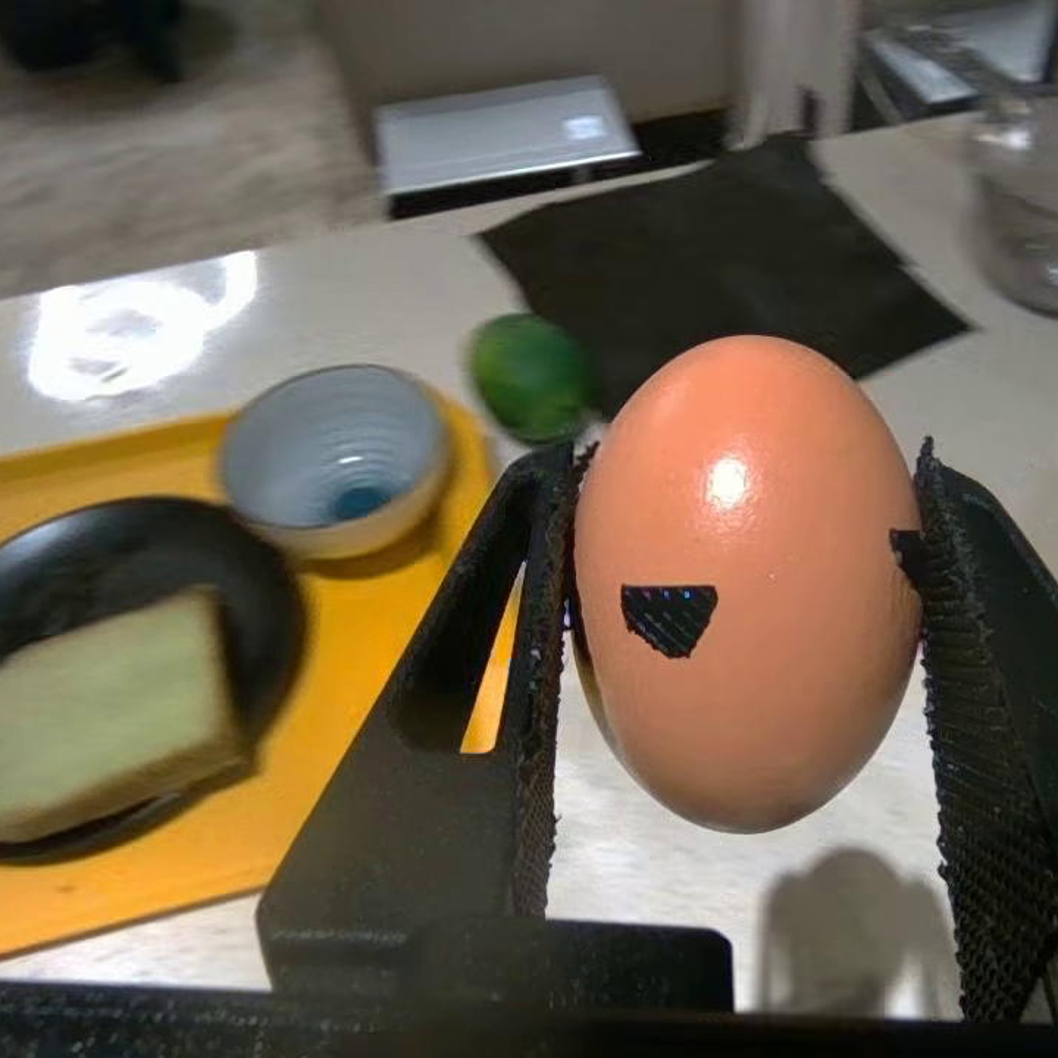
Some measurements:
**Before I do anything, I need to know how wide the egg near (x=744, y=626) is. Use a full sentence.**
From the image, the width of the egg near (x=744, y=626) is estimated at 3.6 centimeters.

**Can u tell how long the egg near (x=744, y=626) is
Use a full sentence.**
The length of the egg near (x=744, y=626) is about 5.6 centimeters.

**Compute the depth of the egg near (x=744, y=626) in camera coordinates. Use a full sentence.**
Measured from the camera, the egg near (x=744, y=626) is 9.5 centimeters away.

